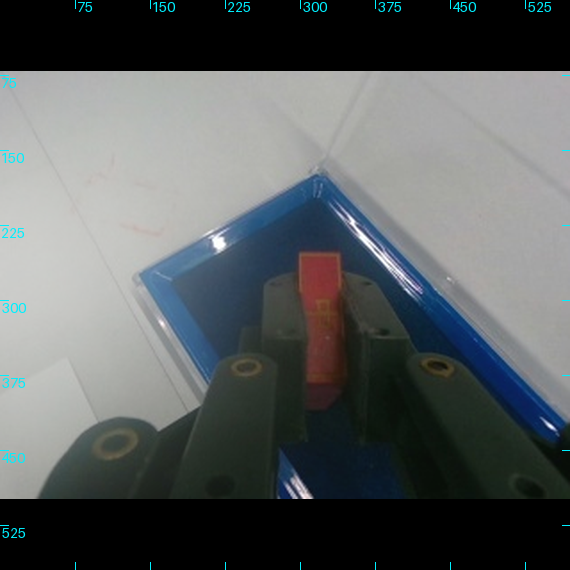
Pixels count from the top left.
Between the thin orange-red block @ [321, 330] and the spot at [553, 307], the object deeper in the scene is the spot at [553, 307].
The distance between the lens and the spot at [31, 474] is 12 cm.
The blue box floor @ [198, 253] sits 14 cm from the camera.
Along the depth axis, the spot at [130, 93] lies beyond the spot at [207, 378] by 8 cm.
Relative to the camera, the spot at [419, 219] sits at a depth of 17 cm.
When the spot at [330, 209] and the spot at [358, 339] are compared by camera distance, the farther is the spot at [330, 209].
